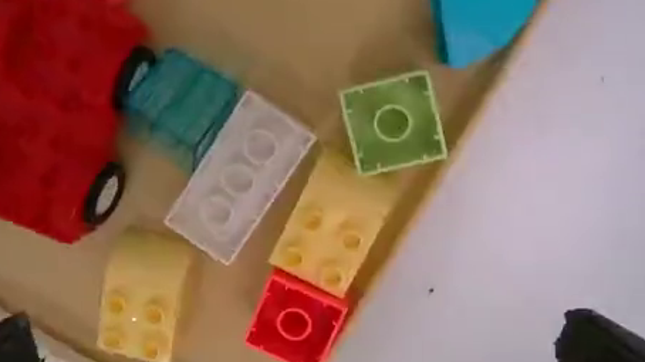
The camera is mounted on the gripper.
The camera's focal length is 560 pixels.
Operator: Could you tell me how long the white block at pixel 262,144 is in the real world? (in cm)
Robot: It measures roughly 6.4 cm.
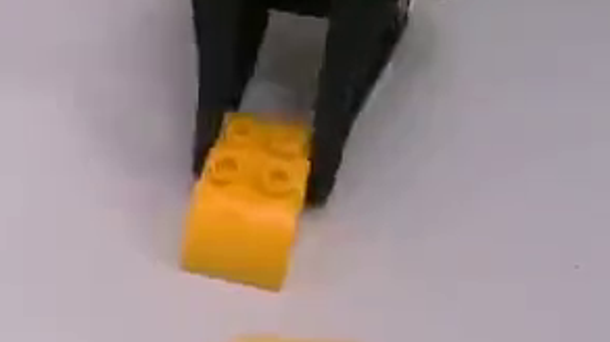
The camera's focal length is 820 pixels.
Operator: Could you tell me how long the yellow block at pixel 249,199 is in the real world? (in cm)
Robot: It measures roughly 5.1 cm.
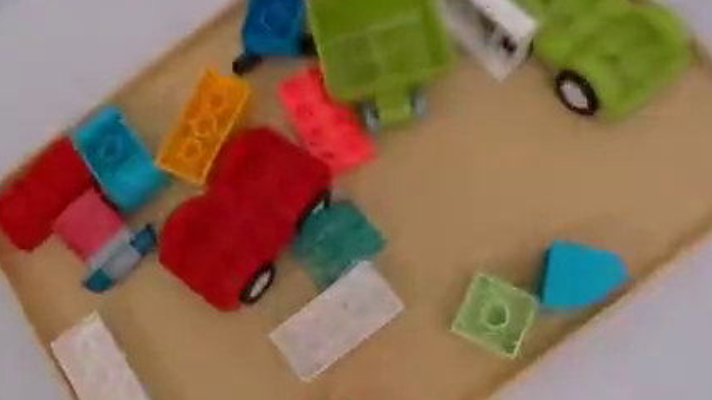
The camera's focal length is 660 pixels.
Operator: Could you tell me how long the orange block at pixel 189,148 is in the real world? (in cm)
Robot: It measures roughly 6.4 cm.
